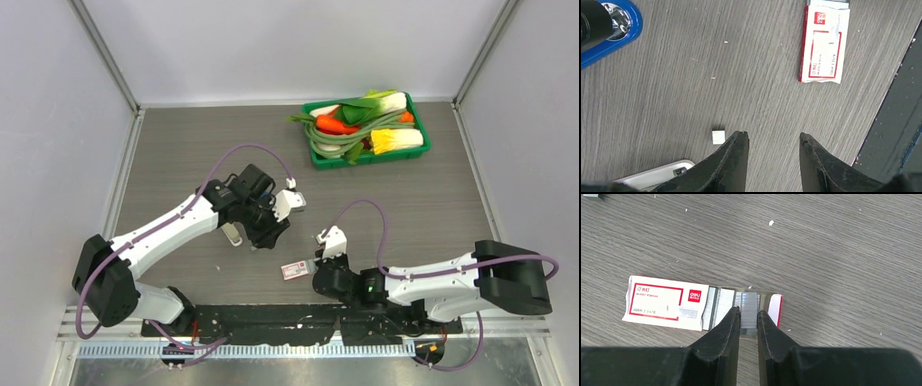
### I need to center on the stapler located at x=596, y=53. Shift left or right?
left

### How far should the end effector advance along its axis to be level with the stapler located at x=596, y=53? Round it.
3 inches

